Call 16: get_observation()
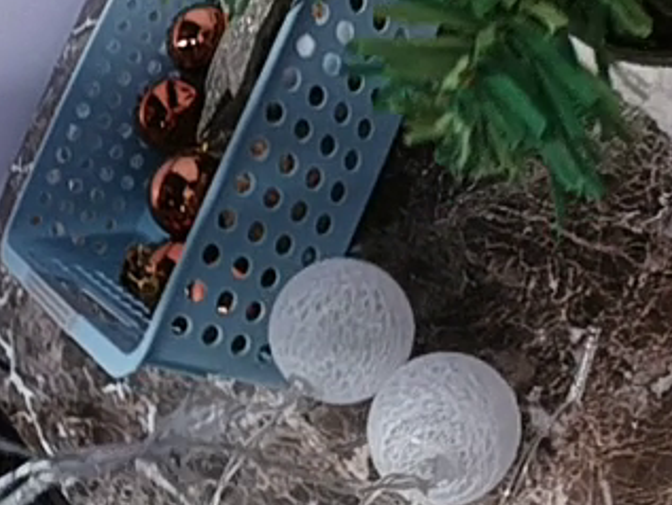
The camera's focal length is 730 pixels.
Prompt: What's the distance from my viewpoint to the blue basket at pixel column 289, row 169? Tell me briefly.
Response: Looks like 11.3in.

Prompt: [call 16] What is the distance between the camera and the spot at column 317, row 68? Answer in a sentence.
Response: That's 11.0in.

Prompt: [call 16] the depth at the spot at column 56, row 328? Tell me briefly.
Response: About 20.1in from the camera.

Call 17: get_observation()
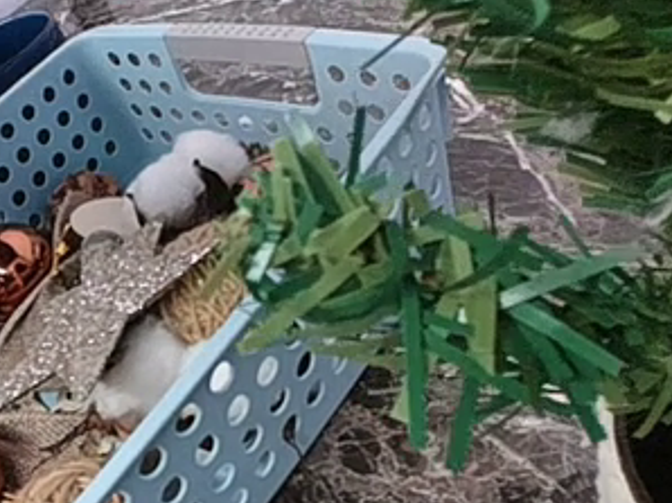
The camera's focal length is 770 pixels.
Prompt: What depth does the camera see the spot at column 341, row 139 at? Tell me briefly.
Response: Close to 12.7in.

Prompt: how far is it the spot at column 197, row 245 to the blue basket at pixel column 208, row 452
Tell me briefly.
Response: Looks like 3.1in.

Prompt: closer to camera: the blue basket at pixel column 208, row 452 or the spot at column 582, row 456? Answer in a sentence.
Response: The blue basket at pixel column 208, row 452 is in front.

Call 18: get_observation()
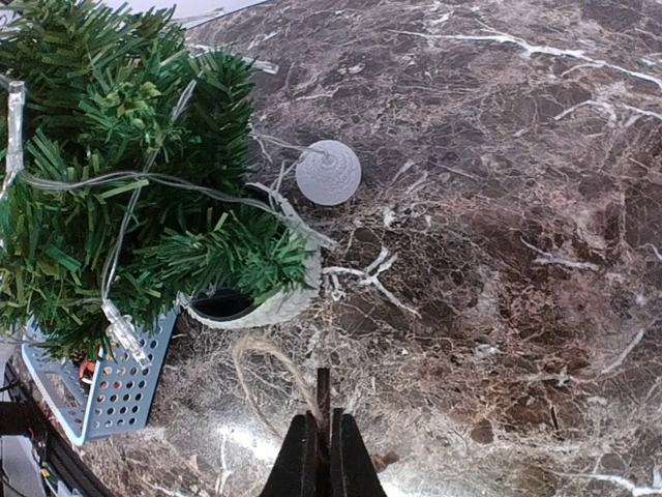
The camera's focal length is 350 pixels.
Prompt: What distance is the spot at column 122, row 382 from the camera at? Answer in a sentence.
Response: It's roughly 10.8in from the lens.

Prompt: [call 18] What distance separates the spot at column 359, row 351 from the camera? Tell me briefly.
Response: Close to 9.7in.

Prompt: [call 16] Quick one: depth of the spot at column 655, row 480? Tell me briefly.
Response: 7.9in.

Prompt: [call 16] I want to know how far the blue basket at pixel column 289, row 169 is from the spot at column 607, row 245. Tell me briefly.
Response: Looks like 4.9in.

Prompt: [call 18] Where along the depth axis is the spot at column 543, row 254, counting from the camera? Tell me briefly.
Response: Around 8.2in.

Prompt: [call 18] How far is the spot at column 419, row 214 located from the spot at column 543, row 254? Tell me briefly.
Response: Straight line: 3.8in.

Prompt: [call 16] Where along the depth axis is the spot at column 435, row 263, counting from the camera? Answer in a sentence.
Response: The camera is 11.4in from the spot at column 435, row 263.

